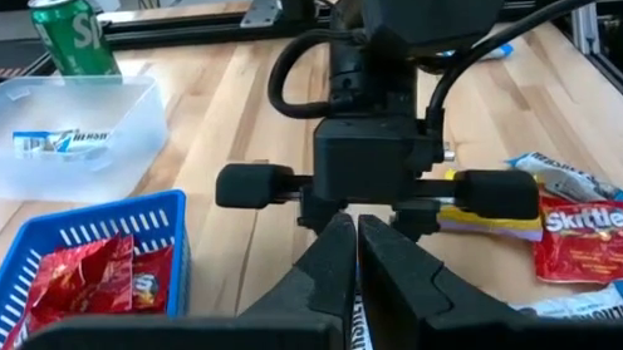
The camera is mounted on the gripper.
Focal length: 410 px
1. Tell which is farther away: the spot at 27,52 or the spot at 130,246. Answer in a sentence.
The spot at 27,52 is the farther one.
2. What's the depth to the spot at 24,325? Tell me briefly.
About 218 millimeters.
3. Between the spot at 403,153 and the spot at 393,240, which is further from where the shot was taken? Answer in a sentence.
I think the spot at 403,153.
4. For this image, determine the depth of the spot at 240,54. Tell me briefly.
576 millimeters.
5. Need depth of the spot at 550,137 from the camera. Answer in a sentence.
I'd say 374 millimeters.
